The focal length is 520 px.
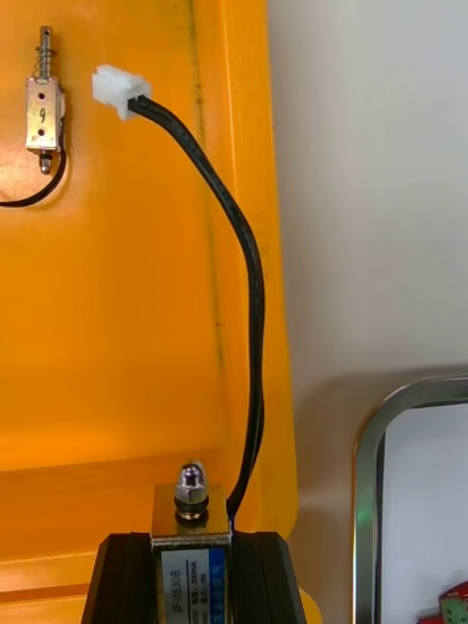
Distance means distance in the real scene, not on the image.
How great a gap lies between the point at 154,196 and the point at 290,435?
124 millimetres

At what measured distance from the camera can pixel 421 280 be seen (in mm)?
268

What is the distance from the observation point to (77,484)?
0.824 feet

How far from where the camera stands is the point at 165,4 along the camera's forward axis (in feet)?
0.737

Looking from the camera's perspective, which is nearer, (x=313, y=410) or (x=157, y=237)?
(x=157, y=237)

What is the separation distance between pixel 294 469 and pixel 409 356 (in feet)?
0.340

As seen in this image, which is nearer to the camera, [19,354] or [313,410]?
[19,354]

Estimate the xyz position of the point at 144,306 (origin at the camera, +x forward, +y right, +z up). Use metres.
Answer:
(0.253, -0.044, 0.003)

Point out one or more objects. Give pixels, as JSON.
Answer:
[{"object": "white plug", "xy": [119, 91]}]

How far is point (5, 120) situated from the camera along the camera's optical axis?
0.227 m

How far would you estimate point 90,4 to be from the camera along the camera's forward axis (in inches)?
8.69

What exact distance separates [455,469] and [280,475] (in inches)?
5.26

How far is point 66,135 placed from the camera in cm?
23.1

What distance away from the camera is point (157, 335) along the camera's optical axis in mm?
257

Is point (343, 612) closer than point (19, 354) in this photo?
No

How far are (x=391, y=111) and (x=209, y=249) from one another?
0.354ft

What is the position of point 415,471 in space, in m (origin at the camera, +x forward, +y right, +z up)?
(0.289, 0.098, -0.086)

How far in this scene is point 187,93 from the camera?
0.234 metres
